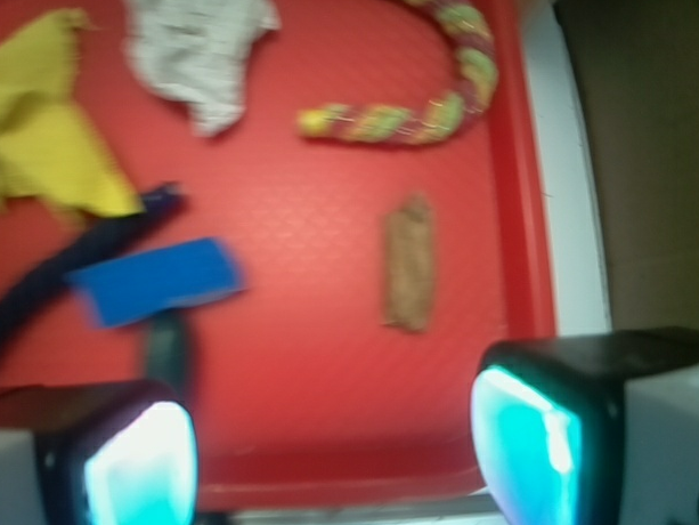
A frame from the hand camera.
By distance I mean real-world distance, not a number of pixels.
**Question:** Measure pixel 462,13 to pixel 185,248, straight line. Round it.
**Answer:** approximately 19 cm

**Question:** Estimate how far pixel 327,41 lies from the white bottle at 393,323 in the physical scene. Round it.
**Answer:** I can't tell, because I don't see any white bottle.

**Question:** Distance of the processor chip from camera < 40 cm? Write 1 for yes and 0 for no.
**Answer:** I can't tell, because I don't see any processor chip.

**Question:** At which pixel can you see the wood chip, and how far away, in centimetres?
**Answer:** 407,277, 18 cm

